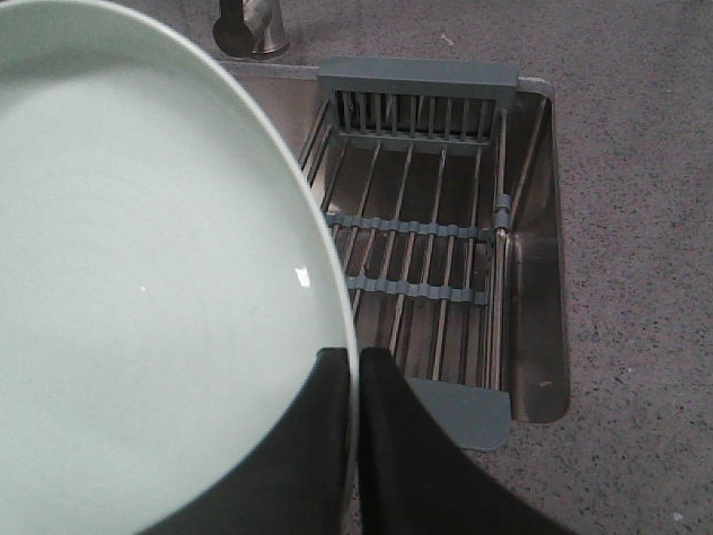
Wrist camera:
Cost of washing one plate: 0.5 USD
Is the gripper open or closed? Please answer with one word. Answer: Closed
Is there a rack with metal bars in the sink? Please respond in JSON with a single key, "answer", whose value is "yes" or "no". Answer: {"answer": "yes"}
Compute the depth of point [135, 291] in camera coordinates. (in cm) Answer: 15.5
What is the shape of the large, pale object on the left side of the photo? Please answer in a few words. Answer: Round, with a curved edge
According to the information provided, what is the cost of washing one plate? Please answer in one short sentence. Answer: The cost of washing one plate is 0.5 USD.
how far away is point [128, 96] from the camera in this shot
(in cm) Answer: 15.2
Point [69, 489] or the drying rack near [419, 255], farther from camera? Answer: drying rack near [419, 255]
how far away is the pale mint-green plate near [143, 279] from the camera in this shot
(in cm) Answer: 15.5
